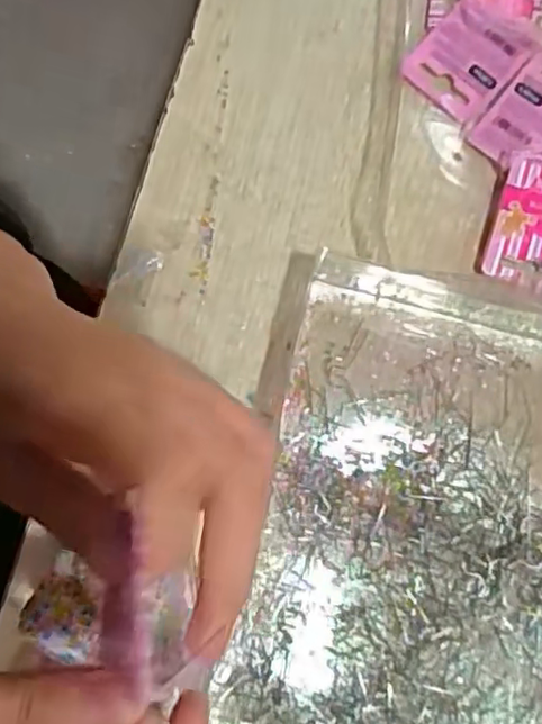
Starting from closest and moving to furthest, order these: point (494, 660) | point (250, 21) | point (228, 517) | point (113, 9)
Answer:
point (228, 517) → point (494, 660) → point (250, 21) → point (113, 9)

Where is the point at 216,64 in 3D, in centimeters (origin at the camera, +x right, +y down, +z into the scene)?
(-2.9, -15.4, 33.8)

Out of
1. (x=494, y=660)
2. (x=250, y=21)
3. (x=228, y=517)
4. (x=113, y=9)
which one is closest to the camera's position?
(x=228, y=517)

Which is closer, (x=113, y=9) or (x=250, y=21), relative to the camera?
(x=250, y=21)

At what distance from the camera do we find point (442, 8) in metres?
0.350

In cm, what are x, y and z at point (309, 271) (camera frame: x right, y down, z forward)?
(1.6, -4.4, 32.4)

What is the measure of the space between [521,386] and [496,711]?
0.132 meters

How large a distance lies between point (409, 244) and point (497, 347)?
0.061m

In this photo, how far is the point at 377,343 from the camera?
0.321 m

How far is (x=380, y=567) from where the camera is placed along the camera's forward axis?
0.309 meters

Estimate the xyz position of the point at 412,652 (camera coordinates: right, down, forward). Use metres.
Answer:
(0.055, 0.116, 0.306)

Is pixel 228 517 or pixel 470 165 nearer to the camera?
pixel 228 517

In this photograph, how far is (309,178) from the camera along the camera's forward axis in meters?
0.335

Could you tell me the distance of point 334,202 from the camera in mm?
333

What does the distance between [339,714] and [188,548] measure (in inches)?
6.24

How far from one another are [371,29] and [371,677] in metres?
0.304

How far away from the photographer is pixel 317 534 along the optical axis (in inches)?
12.13

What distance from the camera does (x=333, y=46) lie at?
1.142 ft

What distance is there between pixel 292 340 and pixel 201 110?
0.125 metres

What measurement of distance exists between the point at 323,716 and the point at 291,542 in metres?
0.068

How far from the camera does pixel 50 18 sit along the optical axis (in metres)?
1.096

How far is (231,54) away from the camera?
0.339 m

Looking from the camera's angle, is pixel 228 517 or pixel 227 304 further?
pixel 227 304
